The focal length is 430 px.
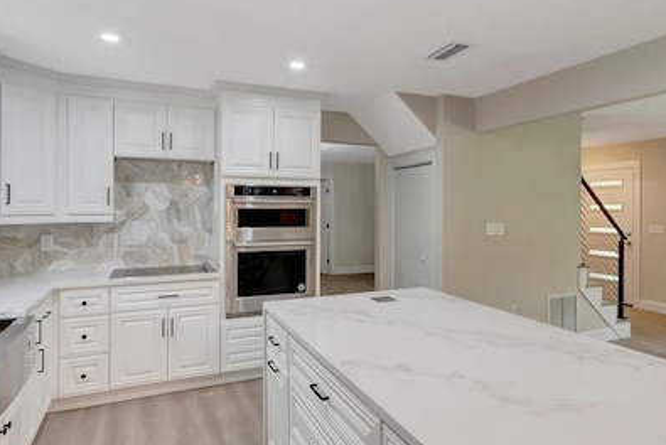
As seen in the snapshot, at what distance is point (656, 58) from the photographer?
2467 mm

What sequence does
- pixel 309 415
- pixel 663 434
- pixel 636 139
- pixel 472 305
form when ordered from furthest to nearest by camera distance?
1. pixel 636 139
2. pixel 472 305
3. pixel 309 415
4. pixel 663 434

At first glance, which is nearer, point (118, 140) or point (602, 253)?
point (118, 140)

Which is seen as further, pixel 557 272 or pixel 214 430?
pixel 557 272

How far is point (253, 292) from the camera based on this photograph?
3646 millimetres

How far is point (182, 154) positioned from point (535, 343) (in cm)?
312

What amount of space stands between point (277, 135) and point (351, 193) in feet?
16.8

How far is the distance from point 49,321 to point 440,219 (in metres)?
3.04

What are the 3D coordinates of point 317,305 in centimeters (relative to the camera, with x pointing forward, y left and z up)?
(220, 7, -42)

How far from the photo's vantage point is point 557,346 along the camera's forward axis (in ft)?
4.94

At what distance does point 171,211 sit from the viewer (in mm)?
3988

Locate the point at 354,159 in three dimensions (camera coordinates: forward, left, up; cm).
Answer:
(805, -43, 118)

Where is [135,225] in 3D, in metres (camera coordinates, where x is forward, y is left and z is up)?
(3.87, 1.69, -0.02)

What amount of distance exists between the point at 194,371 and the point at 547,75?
353 cm

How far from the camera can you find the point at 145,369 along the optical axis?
3.32 metres

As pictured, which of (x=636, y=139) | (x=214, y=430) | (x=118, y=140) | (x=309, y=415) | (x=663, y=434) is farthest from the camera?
(x=636, y=139)

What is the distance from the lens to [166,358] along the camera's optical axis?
3378 millimetres

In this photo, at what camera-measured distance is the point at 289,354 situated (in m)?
1.94

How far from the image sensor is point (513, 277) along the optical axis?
418 centimetres

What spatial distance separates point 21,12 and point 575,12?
9.34 ft

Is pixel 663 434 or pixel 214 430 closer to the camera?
pixel 663 434

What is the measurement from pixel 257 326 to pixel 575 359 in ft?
8.80

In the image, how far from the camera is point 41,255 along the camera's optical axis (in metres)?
3.62
